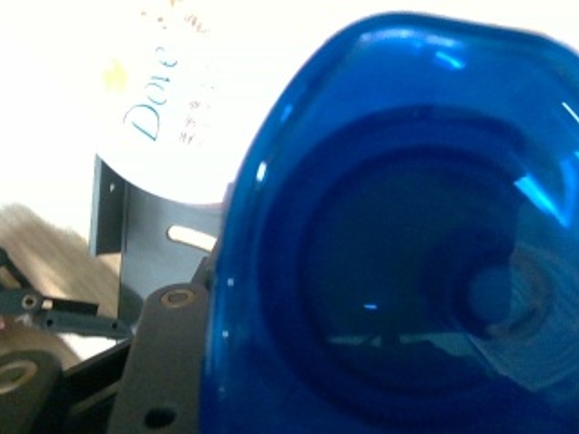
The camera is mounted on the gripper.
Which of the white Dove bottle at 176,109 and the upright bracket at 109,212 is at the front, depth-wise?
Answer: the white Dove bottle
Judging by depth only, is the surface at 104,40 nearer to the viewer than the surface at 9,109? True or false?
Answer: true
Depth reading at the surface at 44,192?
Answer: 20.6 cm
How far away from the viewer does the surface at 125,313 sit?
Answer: 20.4 cm
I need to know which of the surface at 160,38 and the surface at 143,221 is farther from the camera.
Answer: the surface at 143,221
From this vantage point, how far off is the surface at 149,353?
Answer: 6.1 cm
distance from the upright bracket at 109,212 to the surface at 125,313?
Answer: 5.6 cm
